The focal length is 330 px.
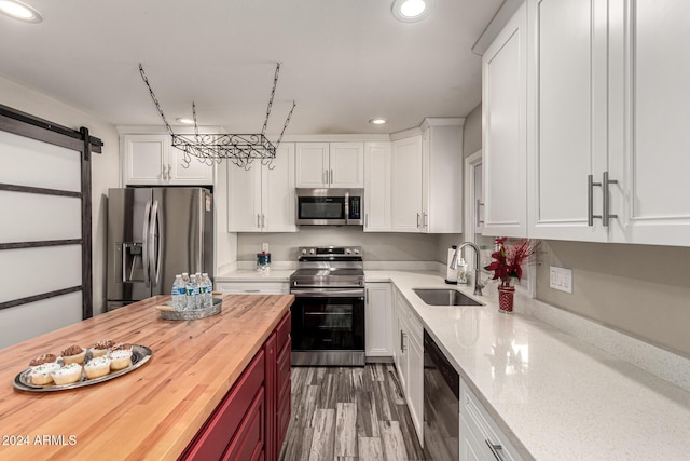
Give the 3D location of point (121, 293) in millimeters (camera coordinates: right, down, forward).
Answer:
(-2096, 586, 3057)

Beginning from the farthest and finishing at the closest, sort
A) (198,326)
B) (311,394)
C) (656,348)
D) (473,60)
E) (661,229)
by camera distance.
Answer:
(311,394), (473,60), (198,326), (656,348), (661,229)

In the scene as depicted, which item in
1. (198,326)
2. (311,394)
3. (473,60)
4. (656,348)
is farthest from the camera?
(311,394)

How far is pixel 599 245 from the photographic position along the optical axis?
133 cm

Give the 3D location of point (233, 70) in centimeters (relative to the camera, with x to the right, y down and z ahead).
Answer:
(-73, -105, 214)

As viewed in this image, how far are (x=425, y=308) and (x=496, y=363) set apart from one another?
831 mm

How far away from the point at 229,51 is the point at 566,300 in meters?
2.25

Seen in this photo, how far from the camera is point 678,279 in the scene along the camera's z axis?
39.2 inches

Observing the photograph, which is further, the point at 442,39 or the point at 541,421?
the point at 442,39

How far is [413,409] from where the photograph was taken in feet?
7.28

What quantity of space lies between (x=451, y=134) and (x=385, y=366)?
238 cm

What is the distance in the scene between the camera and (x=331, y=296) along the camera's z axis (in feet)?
10.5

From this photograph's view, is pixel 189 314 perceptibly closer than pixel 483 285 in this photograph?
Yes

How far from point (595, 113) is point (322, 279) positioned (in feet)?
8.61

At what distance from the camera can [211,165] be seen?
3.38 m

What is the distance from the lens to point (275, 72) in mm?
2174

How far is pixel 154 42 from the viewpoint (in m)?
1.83

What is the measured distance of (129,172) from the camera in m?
3.34

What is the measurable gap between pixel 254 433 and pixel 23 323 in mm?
2164

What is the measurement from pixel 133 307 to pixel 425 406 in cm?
189

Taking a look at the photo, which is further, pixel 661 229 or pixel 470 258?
pixel 470 258

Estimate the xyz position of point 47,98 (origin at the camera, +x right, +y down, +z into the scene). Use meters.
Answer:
(-2.36, -1.04, 2.59)

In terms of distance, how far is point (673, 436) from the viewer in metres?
0.76
